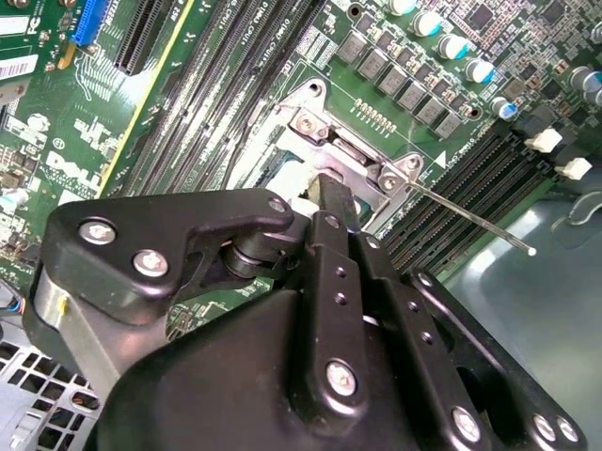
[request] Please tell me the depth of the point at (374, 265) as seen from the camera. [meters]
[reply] I'd estimate 0.115 meters.
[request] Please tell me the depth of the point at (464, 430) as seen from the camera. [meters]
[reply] I'd estimate 0.065 meters.
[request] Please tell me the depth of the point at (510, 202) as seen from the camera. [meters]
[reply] I'd estimate 0.178 meters.
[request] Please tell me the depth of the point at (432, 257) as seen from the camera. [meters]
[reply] I'd estimate 0.198 meters.
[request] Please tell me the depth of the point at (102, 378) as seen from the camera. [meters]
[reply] I'd estimate 0.067 meters.
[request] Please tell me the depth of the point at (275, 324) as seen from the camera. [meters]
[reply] I'd estimate 0.080 meters.
